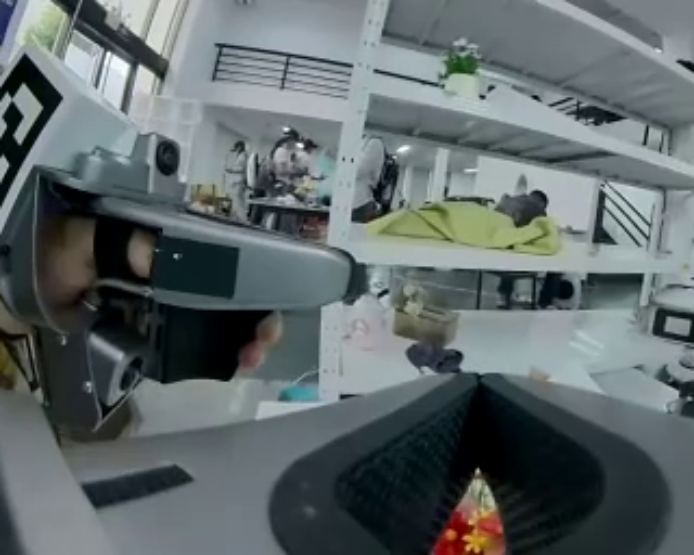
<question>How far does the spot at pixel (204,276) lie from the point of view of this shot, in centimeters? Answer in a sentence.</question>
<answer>Relative to the camera, the spot at pixel (204,276) sits at a depth of 12.4 cm.</answer>
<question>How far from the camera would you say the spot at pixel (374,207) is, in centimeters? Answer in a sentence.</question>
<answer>The spot at pixel (374,207) appears at a camera distance of 270.2 cm.</answer>
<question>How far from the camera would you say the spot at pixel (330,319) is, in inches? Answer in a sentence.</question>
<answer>Measured from the camera, the spot at pixel (330,319) is 34.4 in away.</answer>
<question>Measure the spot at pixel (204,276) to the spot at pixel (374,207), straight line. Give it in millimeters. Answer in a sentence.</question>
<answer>Taking depth into account, the spot at pixel (204,276) and the spot at pixel (374,207) are 2656 mm apart.</answer>
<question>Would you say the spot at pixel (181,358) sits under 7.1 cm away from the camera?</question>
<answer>no</answer>
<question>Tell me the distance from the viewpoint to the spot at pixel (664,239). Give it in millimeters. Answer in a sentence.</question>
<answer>In camera coordinates, the spot at pixel (664,239) has a depth of 1388 mm.</answer>
